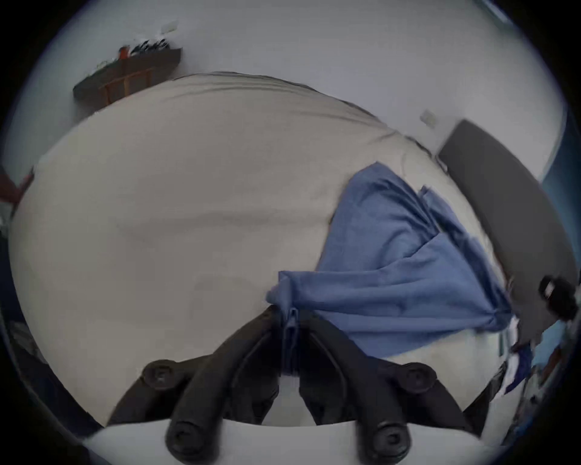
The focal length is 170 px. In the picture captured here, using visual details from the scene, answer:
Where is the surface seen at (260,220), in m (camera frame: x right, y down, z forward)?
(-0.029, -0.012, 0.160)

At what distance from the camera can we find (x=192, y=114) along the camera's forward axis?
26.9 centimetres

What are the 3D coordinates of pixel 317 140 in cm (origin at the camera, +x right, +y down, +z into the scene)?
(5.4, -18.9, 31.4)

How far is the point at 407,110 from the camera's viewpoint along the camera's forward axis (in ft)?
2.834

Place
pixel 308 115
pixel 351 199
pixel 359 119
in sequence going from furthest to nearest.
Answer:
pixel 359 119 → pixel 308 115 → pixel 351 199

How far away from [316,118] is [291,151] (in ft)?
0.876

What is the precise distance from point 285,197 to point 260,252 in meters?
0.073

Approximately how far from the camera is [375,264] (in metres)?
0.164

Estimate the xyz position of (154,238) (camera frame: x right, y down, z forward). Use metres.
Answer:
(-0.117, 0.004, 0.117)

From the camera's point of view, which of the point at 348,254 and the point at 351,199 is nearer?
the point at 348,254

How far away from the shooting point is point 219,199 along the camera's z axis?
6.32 inches

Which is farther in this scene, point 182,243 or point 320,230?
point 320,230

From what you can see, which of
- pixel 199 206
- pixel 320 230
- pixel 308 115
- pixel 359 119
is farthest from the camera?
pixel 359 119

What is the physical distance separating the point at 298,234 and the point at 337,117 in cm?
56.7

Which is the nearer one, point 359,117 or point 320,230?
point 320,230

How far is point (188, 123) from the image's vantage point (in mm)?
243

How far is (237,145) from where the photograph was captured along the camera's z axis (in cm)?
22.7

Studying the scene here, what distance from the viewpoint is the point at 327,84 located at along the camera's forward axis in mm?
876

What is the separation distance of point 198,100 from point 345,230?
0.506 meters

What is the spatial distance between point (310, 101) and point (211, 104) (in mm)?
456

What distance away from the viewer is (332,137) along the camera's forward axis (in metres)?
0.351

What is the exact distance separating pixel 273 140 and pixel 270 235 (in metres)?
0.192

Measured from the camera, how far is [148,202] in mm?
133
